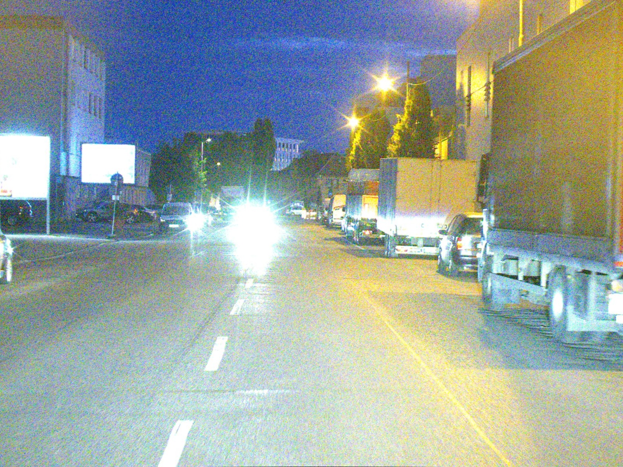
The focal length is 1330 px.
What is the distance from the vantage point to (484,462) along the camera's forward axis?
26.2 ft

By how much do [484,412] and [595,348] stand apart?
5905 millimetres

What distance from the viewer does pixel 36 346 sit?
48.1 feet

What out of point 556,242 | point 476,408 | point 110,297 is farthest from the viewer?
point 110,297

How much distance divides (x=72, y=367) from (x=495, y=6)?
63.7 metres

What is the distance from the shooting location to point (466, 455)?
26.9 feet

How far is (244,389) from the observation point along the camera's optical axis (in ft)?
36.8

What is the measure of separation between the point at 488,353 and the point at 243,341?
2746 mm

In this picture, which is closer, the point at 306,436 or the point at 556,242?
the point at 306,436

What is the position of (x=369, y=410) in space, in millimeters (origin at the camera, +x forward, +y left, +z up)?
(9929, -431, -1310)

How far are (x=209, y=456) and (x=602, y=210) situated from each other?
6749 mm

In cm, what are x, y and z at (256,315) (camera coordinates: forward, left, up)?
(1865, 77, -114)

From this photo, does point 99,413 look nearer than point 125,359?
Yes

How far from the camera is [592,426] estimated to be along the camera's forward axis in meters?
9.46

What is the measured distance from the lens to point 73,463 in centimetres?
785

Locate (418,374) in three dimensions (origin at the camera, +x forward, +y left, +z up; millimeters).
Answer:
(12375, -991, -1302)

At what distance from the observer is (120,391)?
433 inches

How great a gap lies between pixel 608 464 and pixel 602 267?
582 centimetres

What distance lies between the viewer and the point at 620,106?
44.3ft

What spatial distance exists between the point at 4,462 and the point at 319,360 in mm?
5863

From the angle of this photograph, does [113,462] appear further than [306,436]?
No

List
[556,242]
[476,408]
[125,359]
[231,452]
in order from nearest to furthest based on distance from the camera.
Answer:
[231,452] → [476,408] → [125,359] → [556,242]

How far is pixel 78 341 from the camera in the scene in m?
15.0
